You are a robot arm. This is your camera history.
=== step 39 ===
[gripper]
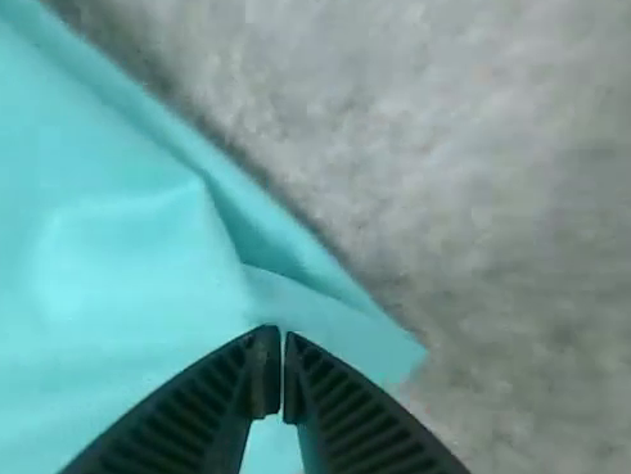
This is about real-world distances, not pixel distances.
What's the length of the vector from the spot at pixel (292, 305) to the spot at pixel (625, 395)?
Close to 108 mm.
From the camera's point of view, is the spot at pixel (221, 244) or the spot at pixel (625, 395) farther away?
The spot at pixel (625, 395) is further away.
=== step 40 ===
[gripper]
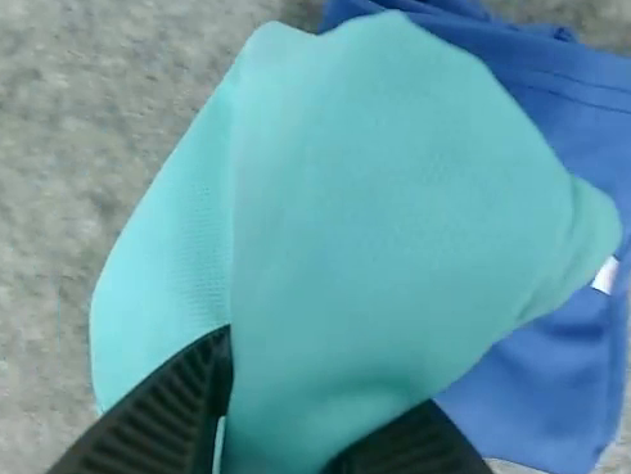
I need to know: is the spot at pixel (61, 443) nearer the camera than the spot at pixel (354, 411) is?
no
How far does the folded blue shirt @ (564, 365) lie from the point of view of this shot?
It's roughly 225 mm from the lens.
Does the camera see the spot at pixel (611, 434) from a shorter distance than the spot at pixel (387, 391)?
no
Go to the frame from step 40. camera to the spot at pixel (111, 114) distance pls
212 mm, roughly.
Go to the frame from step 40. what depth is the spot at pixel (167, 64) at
Somewhere near 210 mm.
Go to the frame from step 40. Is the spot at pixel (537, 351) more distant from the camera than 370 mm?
no
